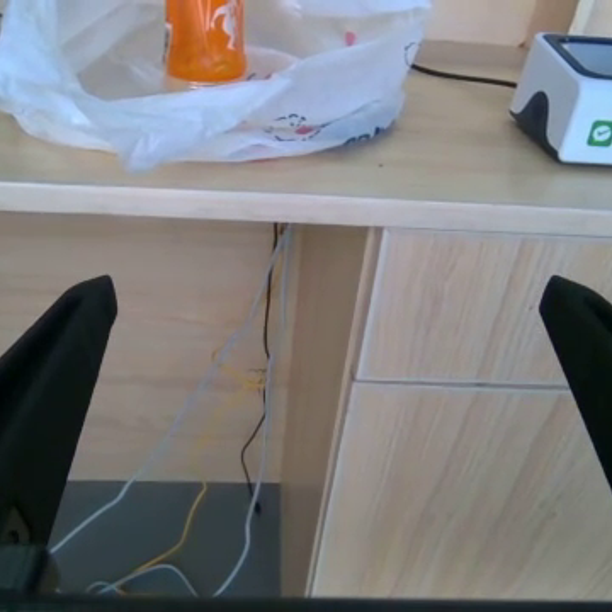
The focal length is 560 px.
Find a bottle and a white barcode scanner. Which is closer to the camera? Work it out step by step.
Bottle: pixel (208, 51), depth ≈ 43.8 cm
White barcode scanner: pixel (611, 107), depth ≈ 37.7 cm
Depths: 37.7 < 43.8
Closer: white barcode scanner
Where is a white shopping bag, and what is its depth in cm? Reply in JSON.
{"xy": [72, 77], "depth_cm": 29.1}
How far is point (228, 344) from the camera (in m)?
1.00
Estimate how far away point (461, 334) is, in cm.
40.5
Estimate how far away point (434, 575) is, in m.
0.61
